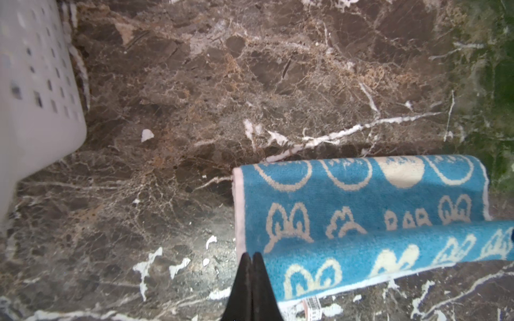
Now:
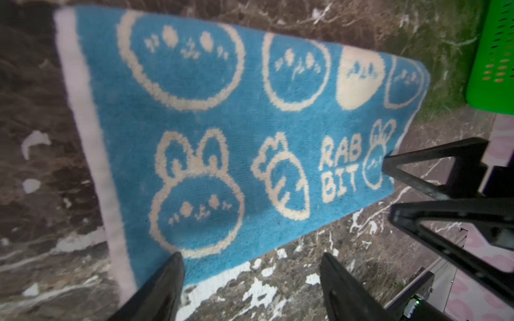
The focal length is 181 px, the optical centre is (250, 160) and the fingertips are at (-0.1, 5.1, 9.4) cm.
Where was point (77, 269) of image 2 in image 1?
[214, 310]
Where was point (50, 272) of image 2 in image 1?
[203, 310]
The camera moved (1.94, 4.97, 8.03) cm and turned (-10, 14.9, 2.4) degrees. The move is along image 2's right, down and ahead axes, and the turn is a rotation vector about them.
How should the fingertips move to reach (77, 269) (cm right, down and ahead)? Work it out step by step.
Same point in image 1: (214, 310)
Lens distortion: small
With the camera's turn undone = (214, 310) rotated by (10, -14.9, -2.4) degrees = (175, 274)
Shift in x = 175 - 77 = 98 px
Pixels from centre = 175 - 250 = -75 px
Depth = (focal length × move right - pixels from centre × move ahead) / shift = (181 × 1.94 - (-75) × 8.03) / 98 = (351.14 - (-602.25)) / 98 = 953.39 / 98 = 9.7 cm
Right of the camera ≈ -9.3 cm
Down from the camera ≈ 5.5 cm
Offset = (right, down, depth) - fingertips = (-9.3, 5.5, 9.7) - (-0.1, 5.1, 9.4) = (-9.2, 0.4, 0.3) cm
Would the fingertips close on that exact spot? no
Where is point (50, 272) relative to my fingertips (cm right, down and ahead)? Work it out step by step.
Same point in image 1: (203, 310)
Lens distortion: small
With the camera's turn undone = (203, 310) rotated by (10, -14.9, -2.4) degrees = (163, 277)
Shift in x = 163 - 50 = 113 px
Pixels from centre = 163 - 250 = -87 px
Depth = (focal length × move right - pixels from centre × move ahead) / shift = (181 × 1.94 - (-87) × 8.03) / 113 = (351.14 - (-698.61)) / 113 = 1049.75 / 113 = 9.3 cm
Right of the camera ≈ -10.3 cm
Down from the camera ≈ 5.4 cm
Offset = (right, down, depth) - fingertips = (-10.3, 5.4, 9.3) - (-0.1, 5.1, 9.4) = (-10.2, 0.3, -0.1) cm
Would the fingertips close on that exact spot? no
